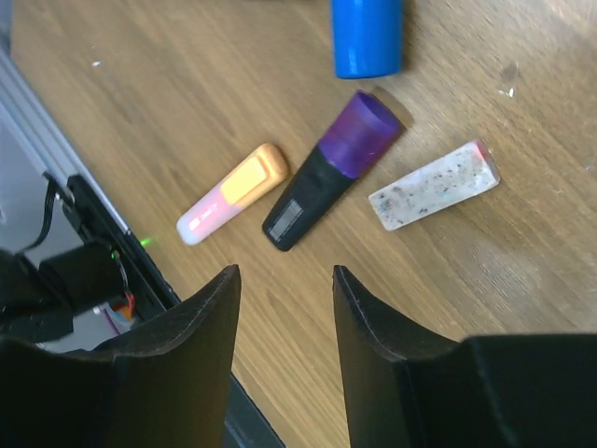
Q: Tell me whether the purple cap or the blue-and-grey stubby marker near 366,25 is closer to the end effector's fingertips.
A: the purple cap
